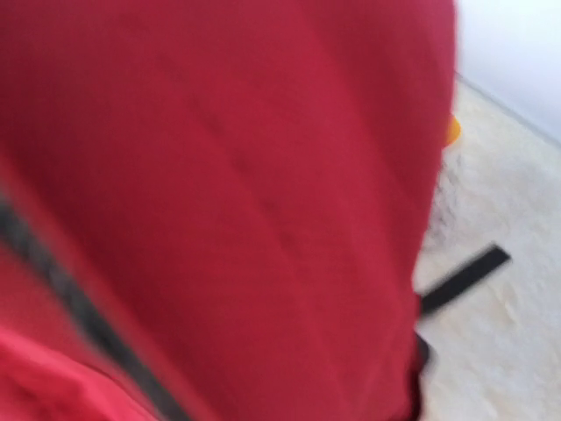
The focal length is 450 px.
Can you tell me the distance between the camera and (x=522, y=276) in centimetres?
40.4

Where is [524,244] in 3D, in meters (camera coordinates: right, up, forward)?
(0.259, -0.035, 0.430)

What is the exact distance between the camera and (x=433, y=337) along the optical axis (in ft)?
1.25

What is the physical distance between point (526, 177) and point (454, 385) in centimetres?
28.2

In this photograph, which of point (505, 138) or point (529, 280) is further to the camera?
point (505, 138)

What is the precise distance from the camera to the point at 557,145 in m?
0.53

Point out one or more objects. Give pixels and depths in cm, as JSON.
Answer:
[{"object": "black strap", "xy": [464, 280], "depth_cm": 41.7}]

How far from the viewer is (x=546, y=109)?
1.741ft

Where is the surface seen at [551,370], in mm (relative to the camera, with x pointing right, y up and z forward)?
(235, -136, 333)

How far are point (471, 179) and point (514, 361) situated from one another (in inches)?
9.36

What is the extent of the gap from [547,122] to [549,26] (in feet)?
0.42

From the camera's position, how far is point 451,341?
1.231 ft

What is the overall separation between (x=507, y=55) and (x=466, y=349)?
41.5 cm

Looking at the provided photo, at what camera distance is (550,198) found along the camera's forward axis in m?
0.47

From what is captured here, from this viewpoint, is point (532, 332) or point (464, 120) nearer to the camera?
point (532, 332)

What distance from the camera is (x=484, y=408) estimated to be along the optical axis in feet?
1.07

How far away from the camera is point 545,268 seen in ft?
1.33

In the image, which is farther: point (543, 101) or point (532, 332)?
point (543, 101)
